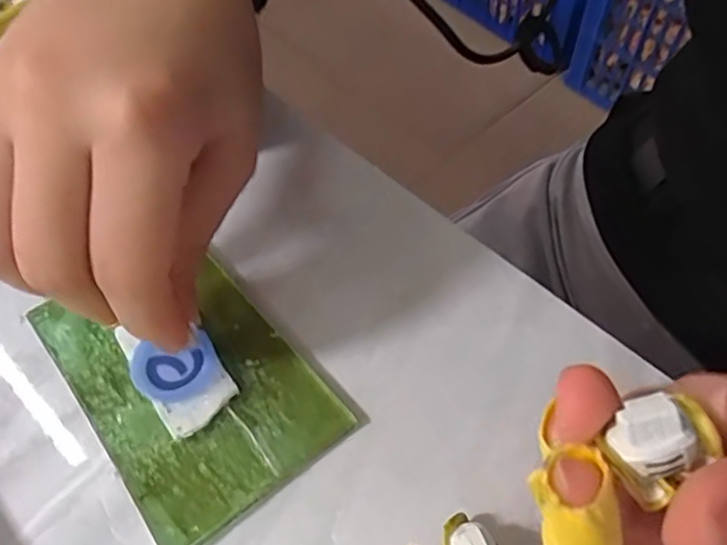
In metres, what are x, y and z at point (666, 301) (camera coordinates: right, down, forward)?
(0.158, 0.016, 0.340)

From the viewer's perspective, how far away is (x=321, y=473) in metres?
0.199

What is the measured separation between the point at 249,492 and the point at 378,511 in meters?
0.039

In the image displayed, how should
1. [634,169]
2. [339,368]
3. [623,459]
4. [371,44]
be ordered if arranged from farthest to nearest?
1. [371,44]
2. [634,169]
3. [339,368]
4. [623,459]

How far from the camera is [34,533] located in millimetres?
191

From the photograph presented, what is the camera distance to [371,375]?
0.217m

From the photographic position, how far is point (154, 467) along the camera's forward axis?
19.8 centimetres

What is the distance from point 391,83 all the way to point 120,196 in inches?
44.20

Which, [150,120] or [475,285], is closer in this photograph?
[150,120]

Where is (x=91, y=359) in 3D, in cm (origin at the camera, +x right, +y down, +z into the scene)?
(-9.2, 3.0, 21.9)

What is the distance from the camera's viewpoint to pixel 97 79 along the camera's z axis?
153 millimetres

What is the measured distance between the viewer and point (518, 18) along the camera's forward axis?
138.9cm

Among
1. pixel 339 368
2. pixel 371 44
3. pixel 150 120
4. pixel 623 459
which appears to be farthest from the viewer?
pixel 371 44

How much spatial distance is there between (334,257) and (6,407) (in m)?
0.123

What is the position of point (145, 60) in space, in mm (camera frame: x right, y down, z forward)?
(-51, -49, 157)

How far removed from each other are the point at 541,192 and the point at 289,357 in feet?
0.940

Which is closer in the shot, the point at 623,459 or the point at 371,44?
the point at 623,459

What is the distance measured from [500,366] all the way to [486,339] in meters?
0.011

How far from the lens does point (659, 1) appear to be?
110.7cm

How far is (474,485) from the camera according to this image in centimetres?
19.6

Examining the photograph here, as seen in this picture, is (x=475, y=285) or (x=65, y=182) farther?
(x=475, y=285)

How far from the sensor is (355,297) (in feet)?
0.771

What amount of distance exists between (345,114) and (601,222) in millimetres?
860
